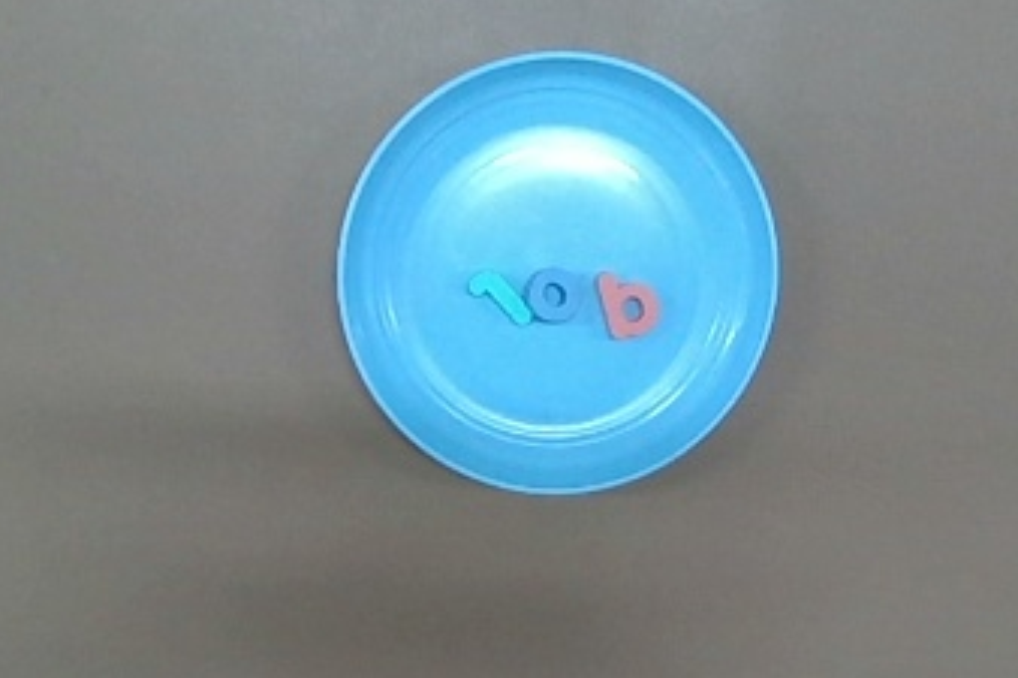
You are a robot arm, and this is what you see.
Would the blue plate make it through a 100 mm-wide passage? Nope.
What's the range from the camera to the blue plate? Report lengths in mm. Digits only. 539
